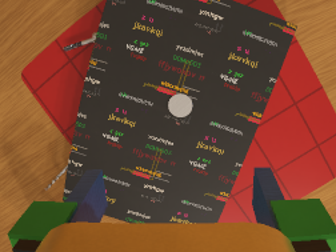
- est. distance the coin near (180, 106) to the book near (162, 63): 40 mm
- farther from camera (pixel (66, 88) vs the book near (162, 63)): pixel (66, 88)
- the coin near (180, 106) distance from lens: 288 mm
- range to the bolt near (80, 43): 306 mm
